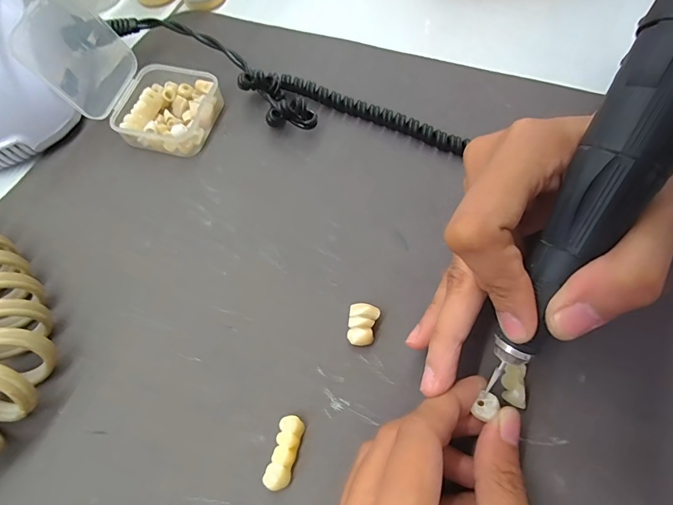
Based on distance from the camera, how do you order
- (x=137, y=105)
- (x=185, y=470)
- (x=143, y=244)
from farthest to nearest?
1. (x=137, y=105)
2. (x=143, y=244)
3. (x=185, y=470)

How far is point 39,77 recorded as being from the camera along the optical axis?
22.8 centimetres

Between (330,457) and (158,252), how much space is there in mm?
136

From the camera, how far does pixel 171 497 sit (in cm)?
16.4

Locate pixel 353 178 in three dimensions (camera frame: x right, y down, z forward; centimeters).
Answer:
(1.0, -4.4, 22.9)

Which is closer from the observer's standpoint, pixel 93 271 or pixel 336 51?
pixel 93 271

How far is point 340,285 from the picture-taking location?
0.651ft

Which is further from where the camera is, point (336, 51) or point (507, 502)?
point (336, 51)

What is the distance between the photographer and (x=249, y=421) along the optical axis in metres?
0.17

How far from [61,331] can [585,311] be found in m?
0.23

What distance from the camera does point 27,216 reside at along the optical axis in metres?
0.22

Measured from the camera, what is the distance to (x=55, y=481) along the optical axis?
0.17m

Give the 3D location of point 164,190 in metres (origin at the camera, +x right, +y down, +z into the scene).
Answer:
(-0.101, -0.036, 0.228)

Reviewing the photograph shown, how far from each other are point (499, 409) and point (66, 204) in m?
0.25

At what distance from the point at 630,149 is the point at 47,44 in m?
0.31

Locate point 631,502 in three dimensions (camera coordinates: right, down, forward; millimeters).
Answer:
(113, 96, 148)

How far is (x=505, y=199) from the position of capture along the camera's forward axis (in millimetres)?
122

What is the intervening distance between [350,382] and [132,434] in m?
0.10

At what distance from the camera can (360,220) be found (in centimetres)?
21.6

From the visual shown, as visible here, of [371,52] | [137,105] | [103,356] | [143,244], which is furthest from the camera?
[371,52]

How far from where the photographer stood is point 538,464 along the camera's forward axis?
158 millimetres

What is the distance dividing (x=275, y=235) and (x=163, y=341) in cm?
7.8

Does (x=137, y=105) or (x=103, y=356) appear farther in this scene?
(x=137, y=105)
